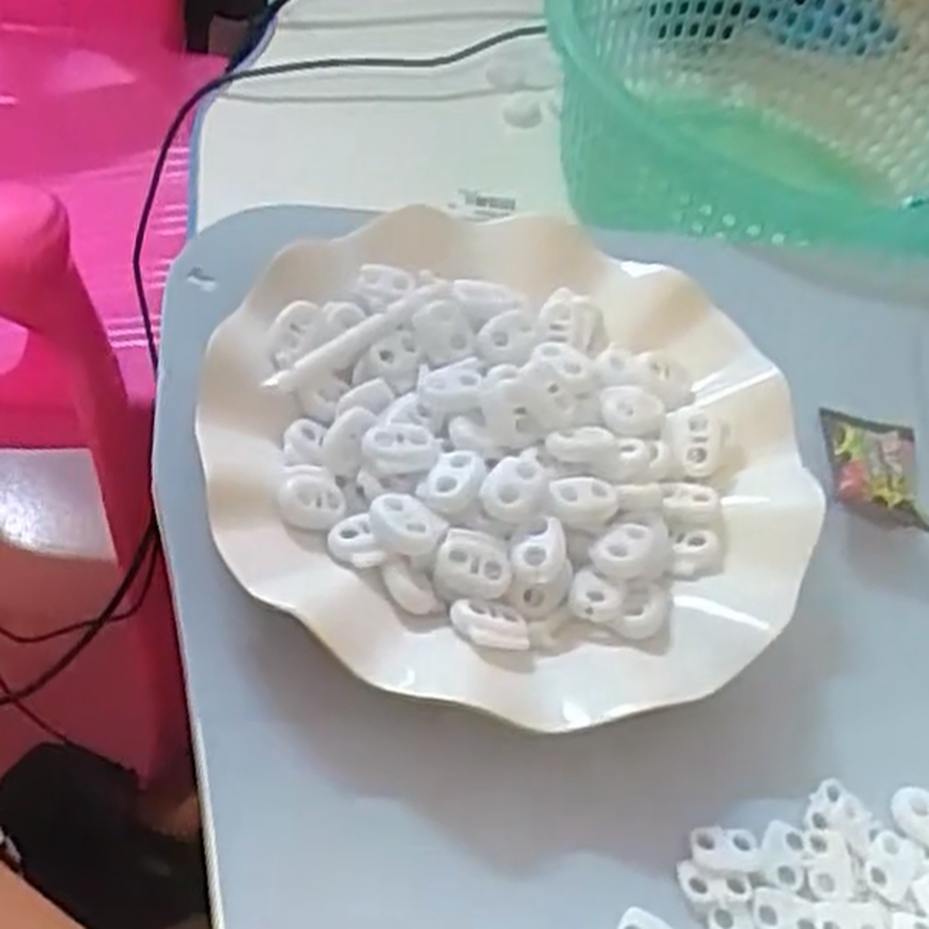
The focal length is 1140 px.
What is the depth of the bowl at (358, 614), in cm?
35.5
